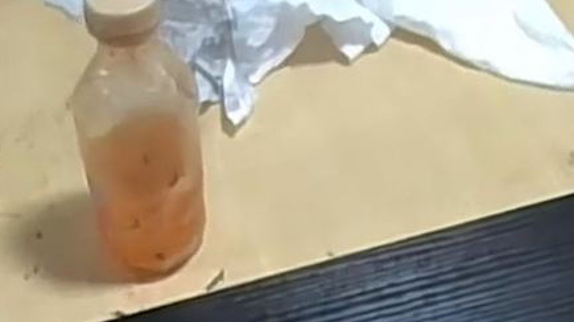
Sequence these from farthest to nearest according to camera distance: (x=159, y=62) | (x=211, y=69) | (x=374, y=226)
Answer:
(x=211, y=69) > (x=374, y=226) > (x=159, y=62)

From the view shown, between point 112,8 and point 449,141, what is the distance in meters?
0.315

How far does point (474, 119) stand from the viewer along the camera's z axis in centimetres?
70.7

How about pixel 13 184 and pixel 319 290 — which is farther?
pixel 13 184

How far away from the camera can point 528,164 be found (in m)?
0.678

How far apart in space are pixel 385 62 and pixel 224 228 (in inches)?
7.91

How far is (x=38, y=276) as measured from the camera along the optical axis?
0.612 metres

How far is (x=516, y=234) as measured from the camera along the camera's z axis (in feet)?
1.794

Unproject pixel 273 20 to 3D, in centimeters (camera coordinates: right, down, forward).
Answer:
(-1.0, -10.5, 69.4)

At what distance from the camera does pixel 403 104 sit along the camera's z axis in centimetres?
71.9

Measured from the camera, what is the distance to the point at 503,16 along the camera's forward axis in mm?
756

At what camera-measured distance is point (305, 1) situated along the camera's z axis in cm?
68.6

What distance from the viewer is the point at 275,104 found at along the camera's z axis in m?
0.715

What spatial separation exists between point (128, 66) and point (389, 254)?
0.181 m

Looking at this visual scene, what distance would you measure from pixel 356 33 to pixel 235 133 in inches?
4.85

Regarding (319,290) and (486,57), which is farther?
(486,57)

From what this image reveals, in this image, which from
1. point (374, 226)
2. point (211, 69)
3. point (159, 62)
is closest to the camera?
point (159, 62)

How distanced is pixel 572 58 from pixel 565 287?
250 mm

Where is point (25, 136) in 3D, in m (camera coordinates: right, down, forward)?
(-0.193, -0.018, 0.684)

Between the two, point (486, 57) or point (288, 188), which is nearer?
point (288, 188)

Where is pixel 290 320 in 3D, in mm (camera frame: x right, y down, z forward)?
(2, 87, 520)

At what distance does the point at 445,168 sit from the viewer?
681mm

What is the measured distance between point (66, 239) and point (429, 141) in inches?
10.66
